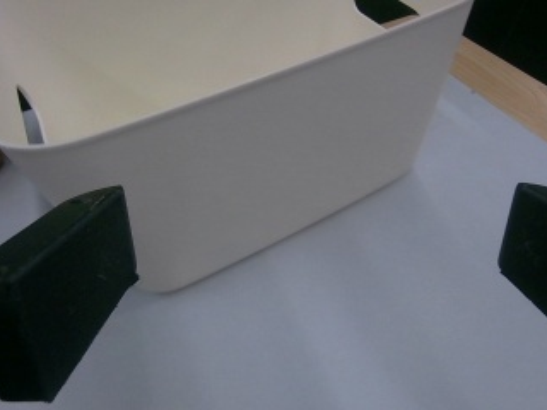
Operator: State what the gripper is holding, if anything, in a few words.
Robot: Nothing, it is empty.
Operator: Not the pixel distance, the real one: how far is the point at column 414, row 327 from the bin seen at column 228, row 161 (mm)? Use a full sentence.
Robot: The distance separating the point at column 414, row 327 and the bin seen at column 228, row 161 is roughly 156 mm.
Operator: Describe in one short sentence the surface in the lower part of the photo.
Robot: It is a smooth, plain, pale grey surface.
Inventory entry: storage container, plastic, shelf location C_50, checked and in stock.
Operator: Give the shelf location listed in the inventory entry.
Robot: C_50
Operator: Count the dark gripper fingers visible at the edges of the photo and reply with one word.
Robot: Two
